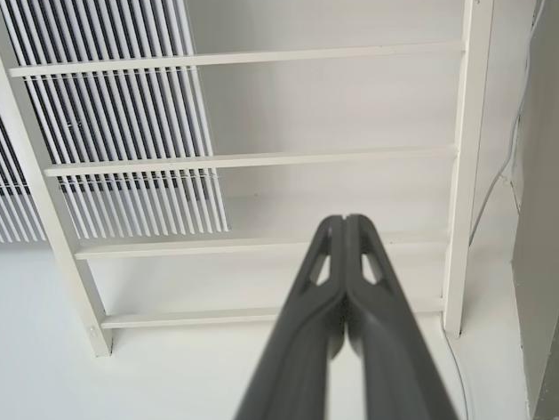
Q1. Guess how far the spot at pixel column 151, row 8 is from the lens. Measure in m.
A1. 0.773m

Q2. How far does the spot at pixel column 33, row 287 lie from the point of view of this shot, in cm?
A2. 117.0cm

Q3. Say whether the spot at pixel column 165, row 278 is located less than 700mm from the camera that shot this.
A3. No

